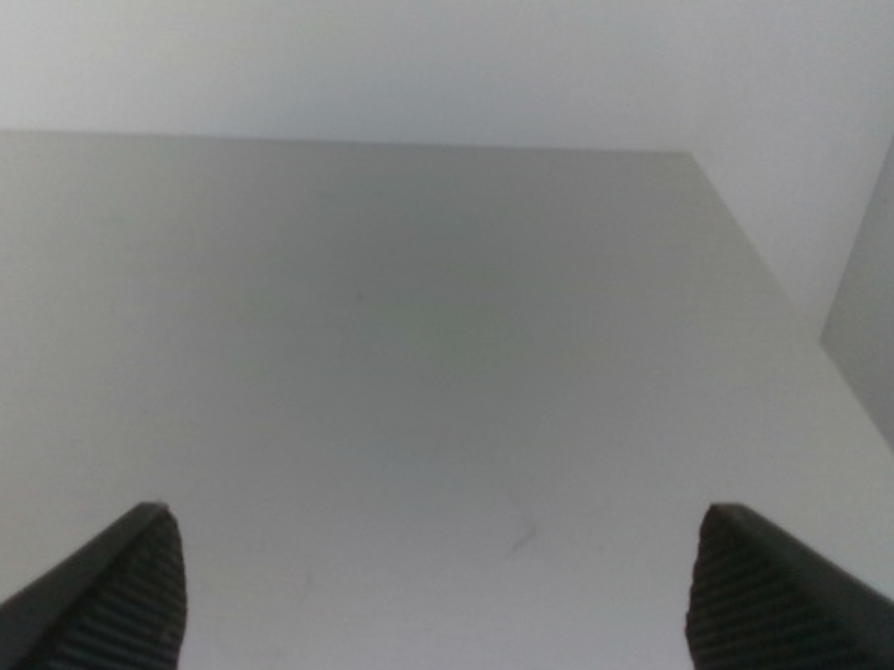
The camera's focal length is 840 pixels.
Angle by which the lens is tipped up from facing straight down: 57°
